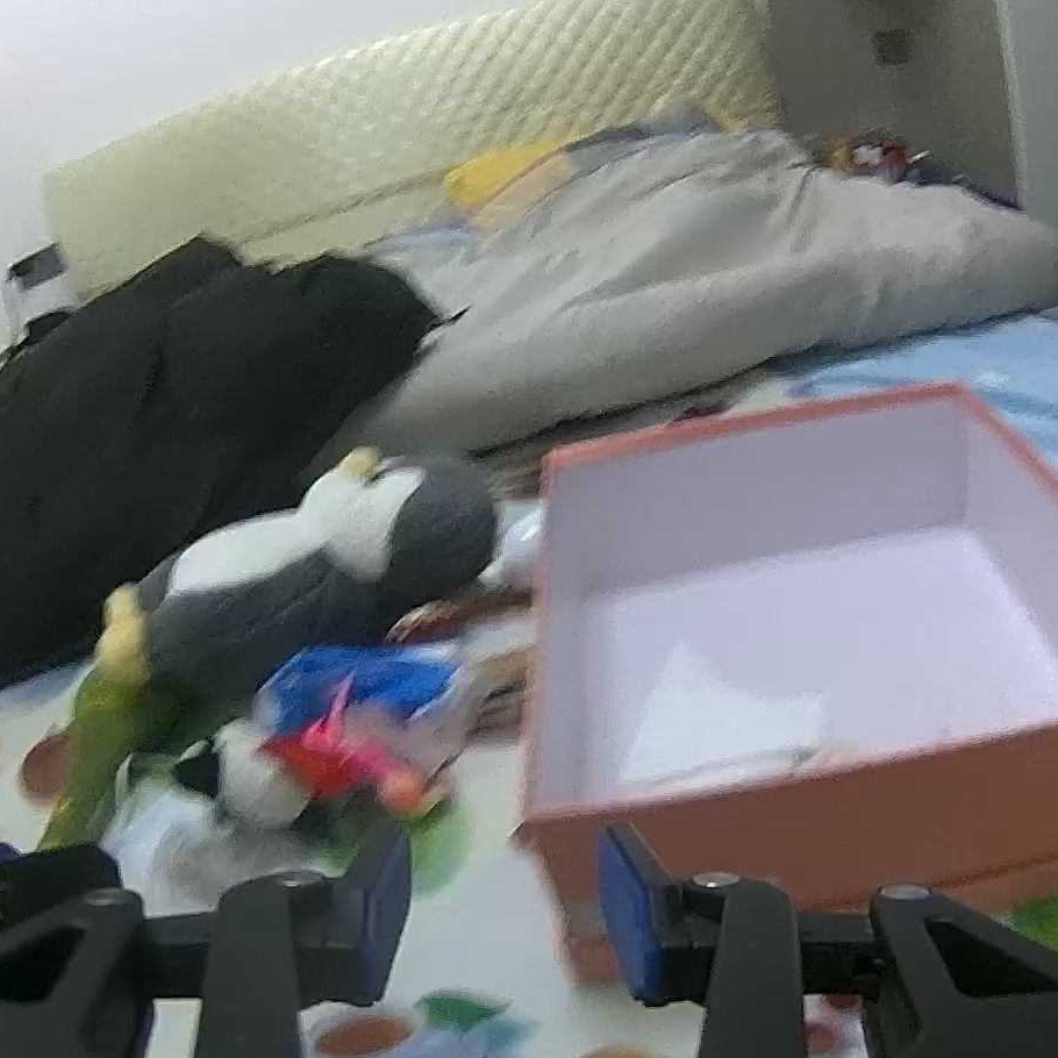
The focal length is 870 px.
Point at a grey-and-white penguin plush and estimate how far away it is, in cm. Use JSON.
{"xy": [380, 538], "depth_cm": 62.4}
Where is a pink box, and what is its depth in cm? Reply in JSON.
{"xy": [871, 576], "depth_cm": 57.4}
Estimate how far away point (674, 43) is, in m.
1.647
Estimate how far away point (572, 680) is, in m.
0.503
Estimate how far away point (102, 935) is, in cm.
8.0
